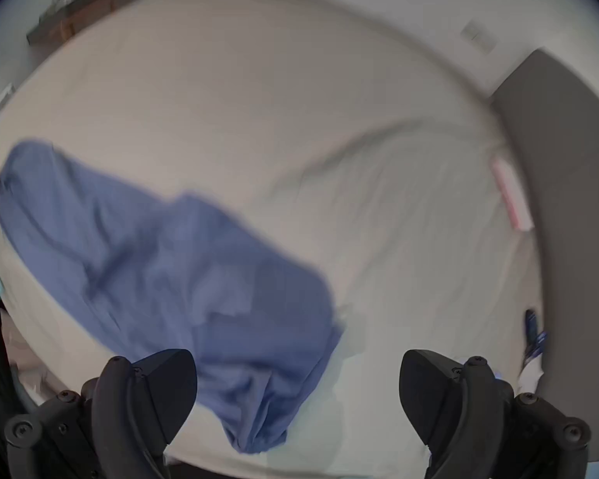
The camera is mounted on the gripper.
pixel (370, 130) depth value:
31.8 centimetres.
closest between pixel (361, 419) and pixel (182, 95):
Pixel (361, 419).
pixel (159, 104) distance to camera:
25.3 centimetres.
